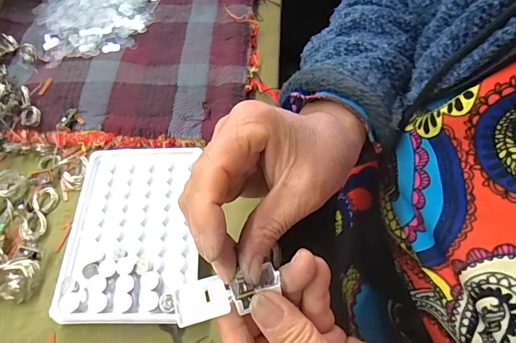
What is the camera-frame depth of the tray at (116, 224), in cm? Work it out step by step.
Edge pixels: (125, 149), (125, 323)
Physical size parallel to the image plane ~ 13.0 cm
Size in the image = 323 - 149 = 174 px
Focal length ~ 400 px
Depth = focal length * physical size / size in the image = 400 * 13.0 / 174 = 29.9 cm
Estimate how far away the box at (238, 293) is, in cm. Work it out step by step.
Edge pixels: (174, 308), (281, 282)
Physical size parallel to the image plane ~ 5.7 cm
Size in the image = sqrt((281 - 174)**2 + (308 - 282)**2) = 110 px
Depth = focal length * physical size / size in the image = 400 * 5.7 / 110 = 20.7 cm
